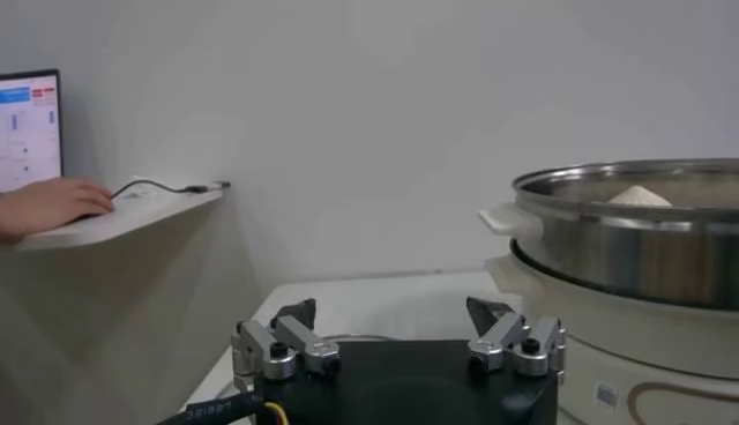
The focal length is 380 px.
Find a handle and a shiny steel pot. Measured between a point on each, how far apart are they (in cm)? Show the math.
Handle: at (514, 223), depth ≈ 35.6 cm
Shiny steel pot: at (644, 253), depth ≈ 27.3 cm
Difference across the image ≈ 6.8 cm
Depth difference = 35.6 - 27.3 = 8.3 cm
Total distance = √(difference across the image² + depth difference²) = √(6.8² + 8.3²) = 10.7 cm
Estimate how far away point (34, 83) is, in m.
0.723
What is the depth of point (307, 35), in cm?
69.0
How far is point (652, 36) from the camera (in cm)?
64.9
